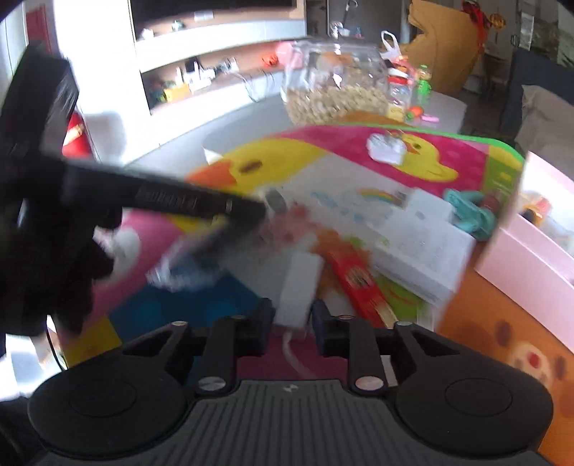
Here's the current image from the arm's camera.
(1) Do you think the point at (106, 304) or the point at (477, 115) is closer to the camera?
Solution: The point at (106, 304)
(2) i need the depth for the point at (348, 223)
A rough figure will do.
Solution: Approximately 23 centimetres
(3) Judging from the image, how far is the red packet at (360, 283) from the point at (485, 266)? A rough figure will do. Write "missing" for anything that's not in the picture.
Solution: Approximately 11 centimetres
